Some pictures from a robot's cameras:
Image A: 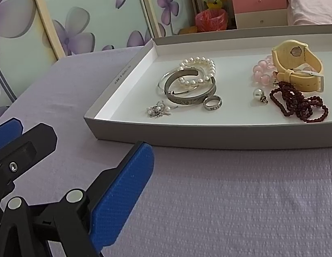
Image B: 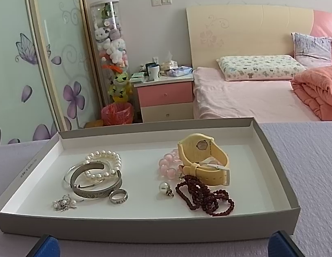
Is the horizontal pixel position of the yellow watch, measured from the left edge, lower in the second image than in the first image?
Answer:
Yes.
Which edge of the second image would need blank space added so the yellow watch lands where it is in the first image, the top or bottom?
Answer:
Bottom.
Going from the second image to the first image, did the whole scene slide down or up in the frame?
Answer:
Up.
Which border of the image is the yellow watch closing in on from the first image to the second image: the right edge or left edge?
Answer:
Left edge.
